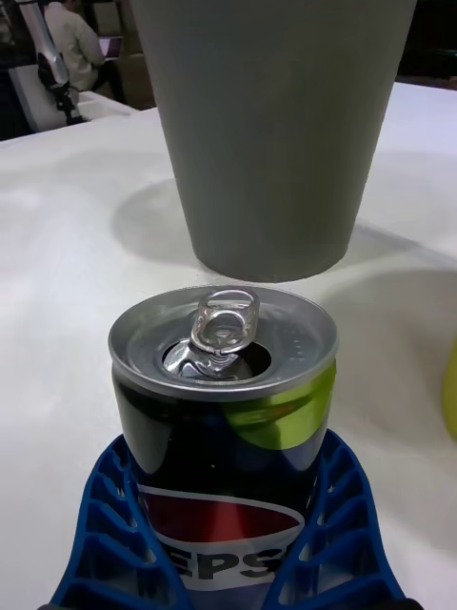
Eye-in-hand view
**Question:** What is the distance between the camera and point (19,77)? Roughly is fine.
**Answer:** Maybe 71 in.

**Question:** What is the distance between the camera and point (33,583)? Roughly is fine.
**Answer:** Maybe 6 in.

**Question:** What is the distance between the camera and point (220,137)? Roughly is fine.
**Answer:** Maybe 10 in.

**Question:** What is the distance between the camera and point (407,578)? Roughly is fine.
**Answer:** Maybe 6 in.

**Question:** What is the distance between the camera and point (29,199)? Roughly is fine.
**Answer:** Maybe 19 in.

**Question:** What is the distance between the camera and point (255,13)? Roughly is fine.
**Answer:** Maybe 7 in.

